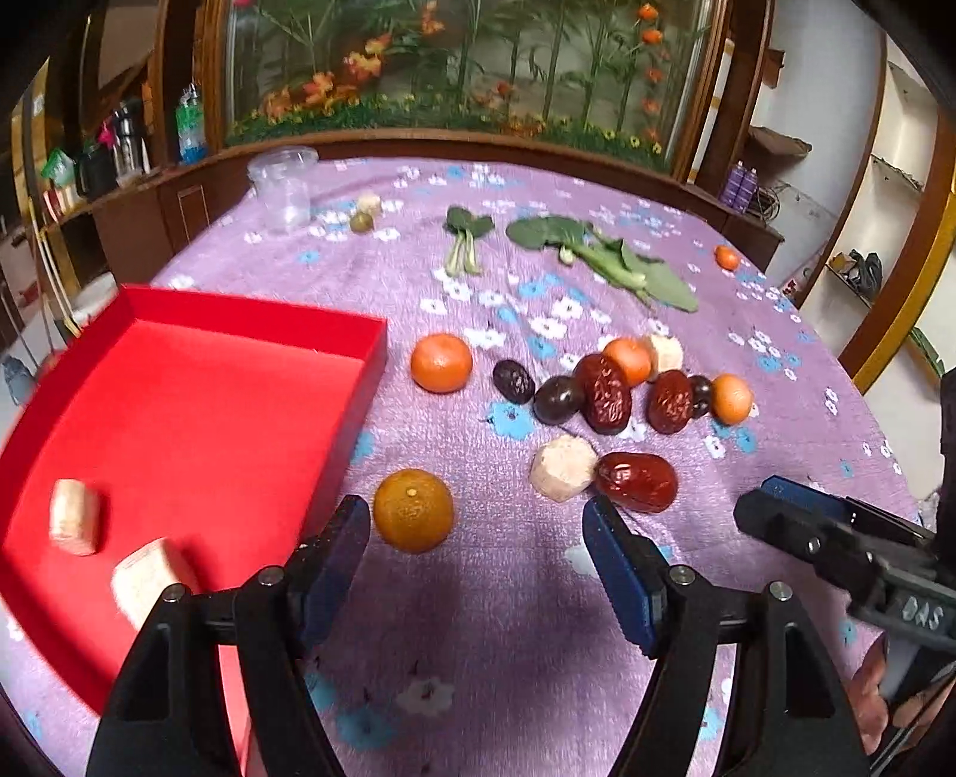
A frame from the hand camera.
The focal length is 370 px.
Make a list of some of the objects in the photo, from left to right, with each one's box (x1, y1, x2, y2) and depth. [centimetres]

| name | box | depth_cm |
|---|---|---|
| clear plastic container | [247, 146, 318, 233] | 27.7 |
| orange citrus fruit | [373, 469, 455, 554] | 13.1 |
| orange citrus fruit | [410, 334, 473, 394] | 19.1 |
| green leafy vegetable | [444, 206, 495, 278] | 34.6 |
| black olive | [492, 359, 536, 405] | 20.2 |
| green leafy vegetable | [506, 216, 698, 312] | 34.7 |
| beige root chunk | [529, 435, 598, 502] | 16.4 |
| black olive | [533, 375, 586, 426] | 18.8 |
| red dried date | [574, 354, 632, 435] | 19.0 |
| red dried date | [594, 452, 678, 513] | 14.9 |
| orange citrus fruit | [603, 338, 652, 388] | 21.7 |
| red dried date | [646, 370, 694, 435] | 19.5 |
| black olive | [690, 375, 712, 406] | 20.9 |
| orange citrus fruit | [711, 374, 753, 426] | 20.4 |
| orange citrus fruit | [715, 246, 741, 271] | 44.1 |
| purple bottle | [719, 161, 746, 207] | 101.5 |
| purple bottle | [733, 169, 758, 213] | 99.7 |

